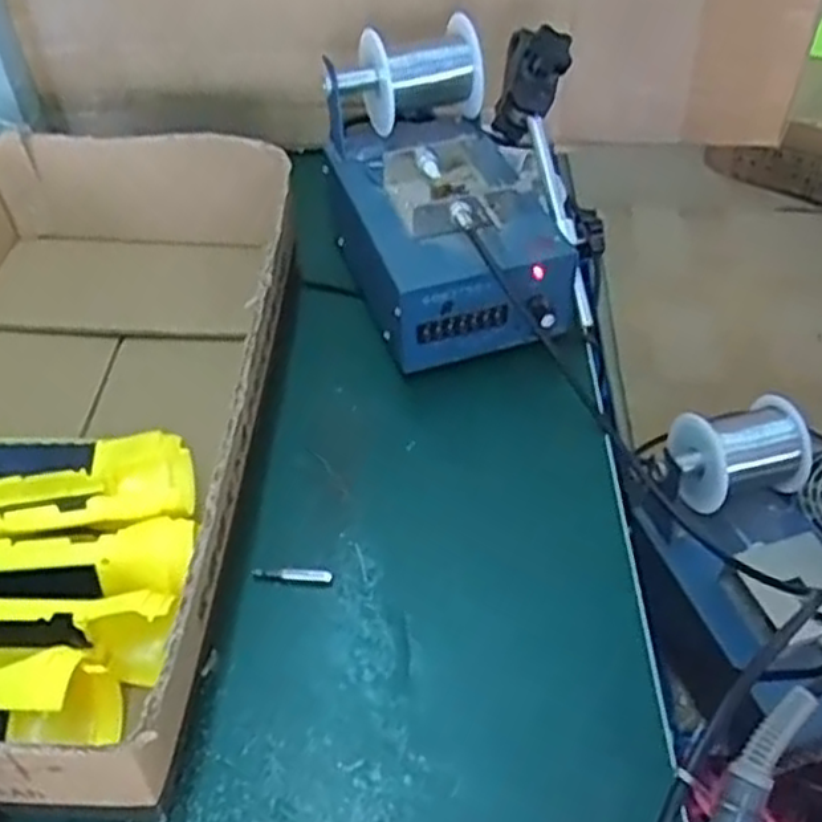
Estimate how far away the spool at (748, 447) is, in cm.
63.0
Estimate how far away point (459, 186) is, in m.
0.55
